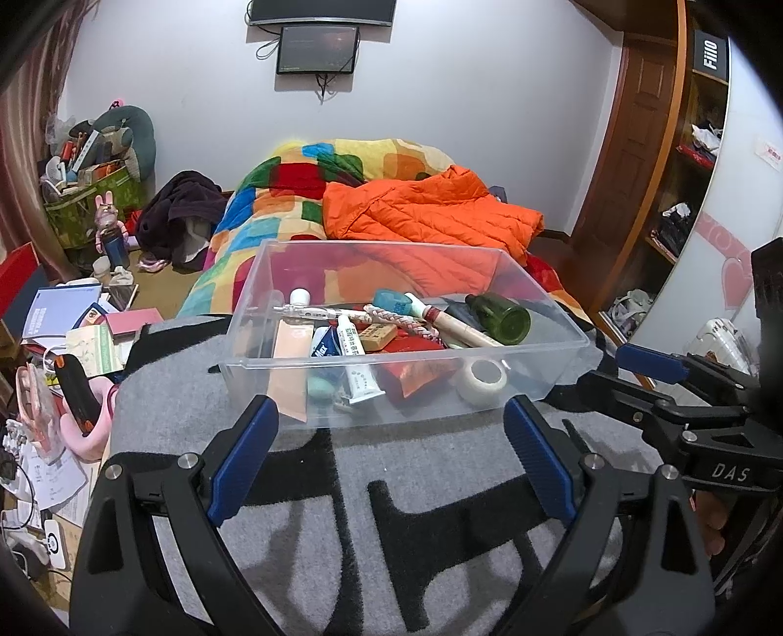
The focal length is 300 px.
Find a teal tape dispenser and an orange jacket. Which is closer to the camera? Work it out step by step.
Teal tape dispenser: pixel (391, 298), depth ≈ 28.9 cm
Orange jacket: pixel (430, 210), depth ≈ 60.3 cm
Depths: 28.9 < 60.3
Closer to the camera: teal tape dispenser
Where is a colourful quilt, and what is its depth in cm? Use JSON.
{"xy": [312, 181], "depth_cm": 74.0}
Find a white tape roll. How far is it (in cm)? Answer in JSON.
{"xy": [482, 381], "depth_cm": 19.6}
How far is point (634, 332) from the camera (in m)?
1.136
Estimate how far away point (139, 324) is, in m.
0.503
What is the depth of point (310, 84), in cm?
119.8
